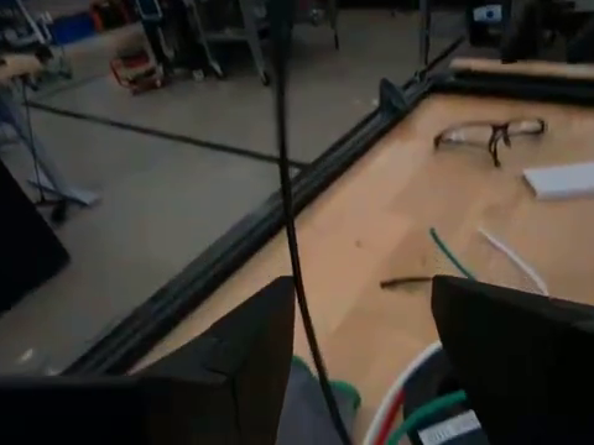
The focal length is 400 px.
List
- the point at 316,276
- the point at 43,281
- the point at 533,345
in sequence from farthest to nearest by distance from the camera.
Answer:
the point at 43,281 → the point at 316,276 → the point at 533,345

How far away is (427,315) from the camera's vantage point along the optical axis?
0.320m

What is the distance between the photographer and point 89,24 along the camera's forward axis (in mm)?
4628

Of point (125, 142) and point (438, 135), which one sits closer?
point (438, 135)

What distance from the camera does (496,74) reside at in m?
0.658

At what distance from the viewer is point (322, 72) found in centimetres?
340.5

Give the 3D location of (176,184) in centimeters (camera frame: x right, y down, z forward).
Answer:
(-66.3, -20.9, 228.8)

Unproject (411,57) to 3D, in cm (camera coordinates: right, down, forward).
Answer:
(97.8, -140.8, 334.1)

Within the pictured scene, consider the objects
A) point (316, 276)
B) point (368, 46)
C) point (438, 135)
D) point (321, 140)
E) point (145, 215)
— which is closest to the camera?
point (316, 276)

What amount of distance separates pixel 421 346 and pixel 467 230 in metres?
0.151

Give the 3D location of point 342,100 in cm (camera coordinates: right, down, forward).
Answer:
(32.6, -86.8, 284.3)

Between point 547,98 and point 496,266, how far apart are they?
386 mm

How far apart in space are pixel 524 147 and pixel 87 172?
8.723ft

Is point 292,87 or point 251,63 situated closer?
point 292,87

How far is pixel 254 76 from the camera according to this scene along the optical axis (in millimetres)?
3600

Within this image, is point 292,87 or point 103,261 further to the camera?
point 292,87

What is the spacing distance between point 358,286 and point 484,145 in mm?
295

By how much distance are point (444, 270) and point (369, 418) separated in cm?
15.6

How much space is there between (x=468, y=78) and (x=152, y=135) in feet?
8.649

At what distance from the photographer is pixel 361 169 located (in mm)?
521

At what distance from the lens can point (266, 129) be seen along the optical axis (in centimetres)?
268.0

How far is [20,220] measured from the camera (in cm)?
170.0

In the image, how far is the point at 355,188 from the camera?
49.2 cm
